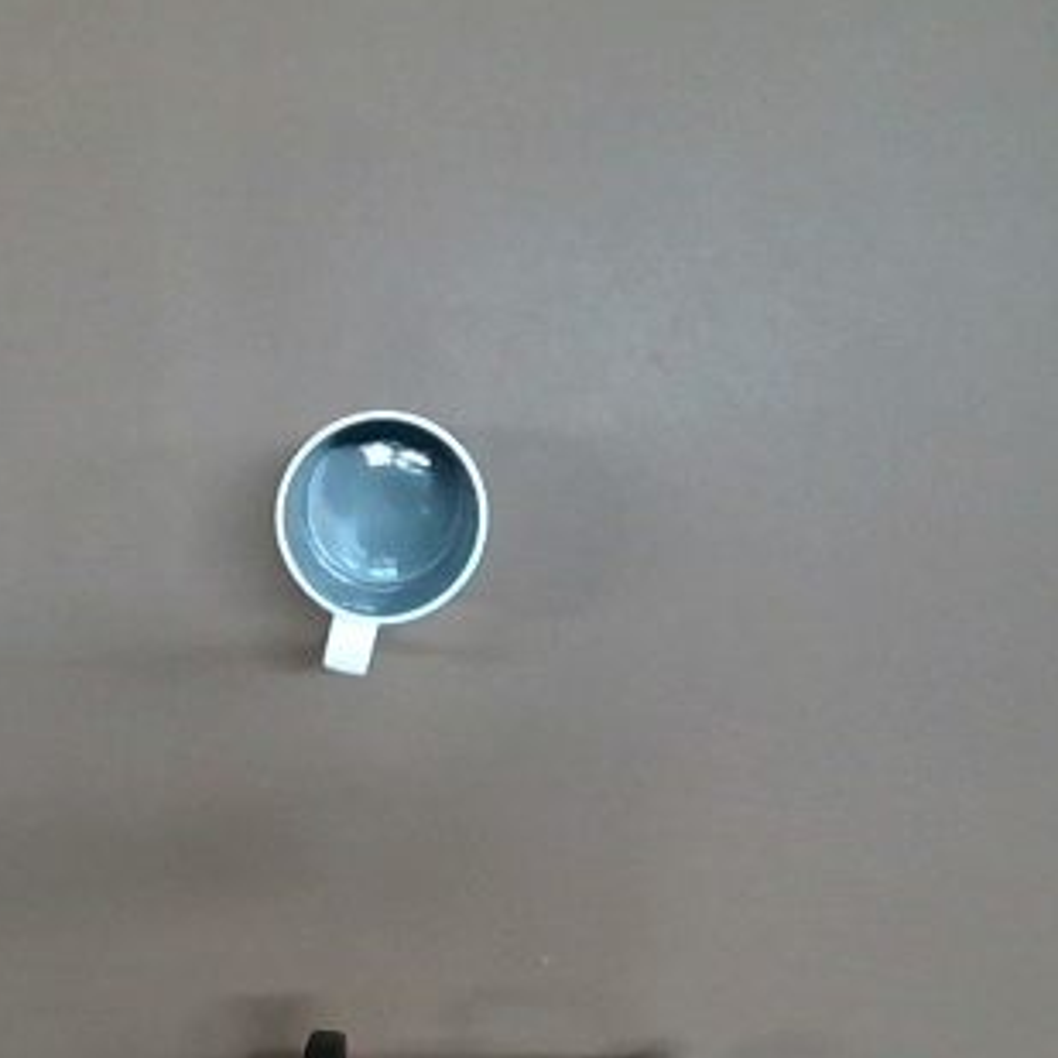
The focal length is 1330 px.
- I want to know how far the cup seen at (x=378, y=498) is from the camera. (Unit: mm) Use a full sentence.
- The cup seen at (x=378, y=498) has a depth from the camera of 592mm.
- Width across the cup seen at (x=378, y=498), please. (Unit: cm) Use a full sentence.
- The width of the cup seen at (x=378, y=498) is 8.7cm.
